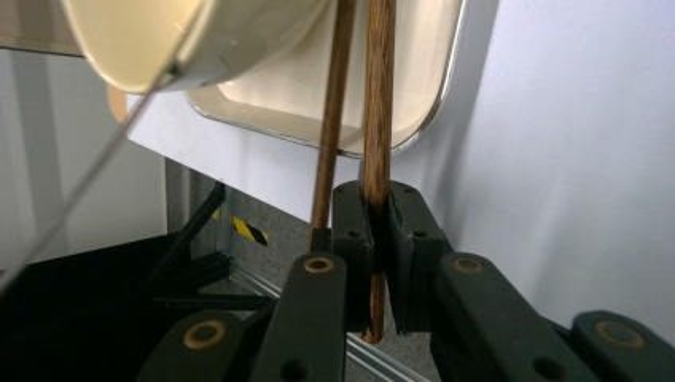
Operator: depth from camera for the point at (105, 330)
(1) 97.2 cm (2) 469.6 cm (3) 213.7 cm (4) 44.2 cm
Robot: (1) 97.2 cm
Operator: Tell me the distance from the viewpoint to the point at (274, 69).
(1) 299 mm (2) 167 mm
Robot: (2) 167 mm
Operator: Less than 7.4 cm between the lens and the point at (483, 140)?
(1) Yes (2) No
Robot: (2) No
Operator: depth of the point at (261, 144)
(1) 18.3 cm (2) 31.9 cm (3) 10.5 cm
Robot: (1) 18.3 cm
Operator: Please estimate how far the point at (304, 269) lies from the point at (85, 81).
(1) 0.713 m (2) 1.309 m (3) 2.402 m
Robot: (2) 1.309 m
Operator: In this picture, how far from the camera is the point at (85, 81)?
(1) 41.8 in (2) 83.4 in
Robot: (1) 41.8 in
